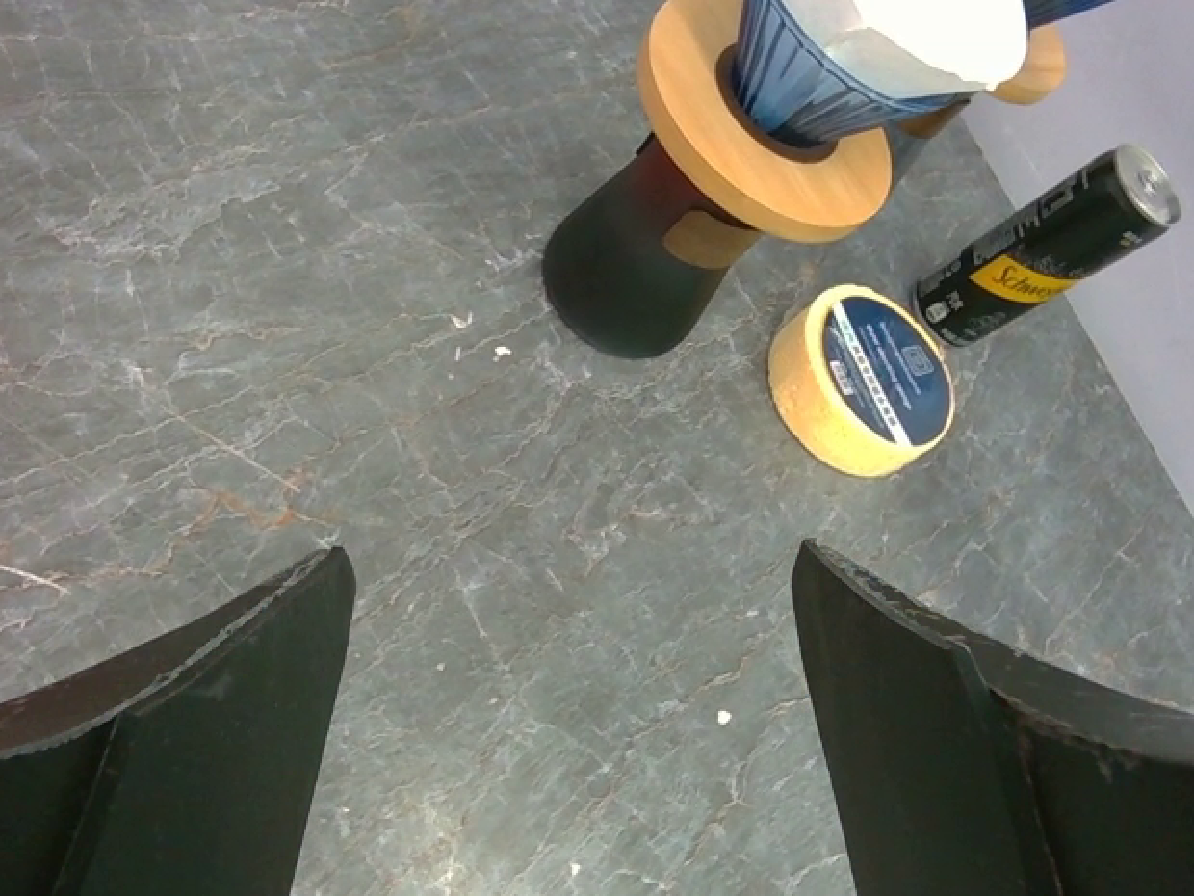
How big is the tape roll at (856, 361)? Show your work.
True size ~ 10.1 cm
Edge pixels: (801, 313), (920, 455)
Apparent size = sqrt((920 - 801)**2 + (455 - 313)**2) = 185 px
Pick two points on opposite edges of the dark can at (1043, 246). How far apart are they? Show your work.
True size ~ 5.5 cm
Edge pixels: (1021, 208), (1067, 288)
Apparent size = sqrt((1067 - 1021)**2 + (288 - 208)**2) = 92 px
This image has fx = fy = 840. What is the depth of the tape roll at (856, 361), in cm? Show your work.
Distance from the camera = focal length * true size / apparent size = 840 * 10.1 / 185 = 45.9 cm
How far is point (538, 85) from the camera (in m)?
0.491
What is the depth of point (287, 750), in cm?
11.4
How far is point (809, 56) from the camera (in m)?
0.277
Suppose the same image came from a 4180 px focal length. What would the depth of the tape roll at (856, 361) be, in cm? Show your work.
Distance from the camera = focal length * true size / apparent size = 4180 * 10.1 / 185 = 228.2 cm
